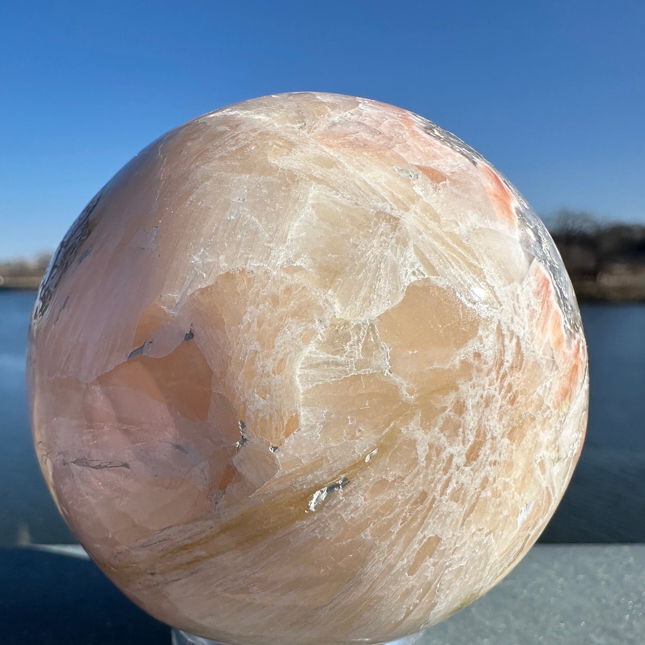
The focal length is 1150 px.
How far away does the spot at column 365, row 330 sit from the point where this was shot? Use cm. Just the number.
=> 12.3
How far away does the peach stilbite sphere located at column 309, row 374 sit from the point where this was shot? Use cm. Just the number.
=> 12.3
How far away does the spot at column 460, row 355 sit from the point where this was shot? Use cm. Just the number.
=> 12.7
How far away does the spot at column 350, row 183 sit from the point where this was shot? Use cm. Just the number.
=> 12.8
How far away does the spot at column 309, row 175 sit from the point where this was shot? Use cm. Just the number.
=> 12.8
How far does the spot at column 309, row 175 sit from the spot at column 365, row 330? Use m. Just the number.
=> 0.020
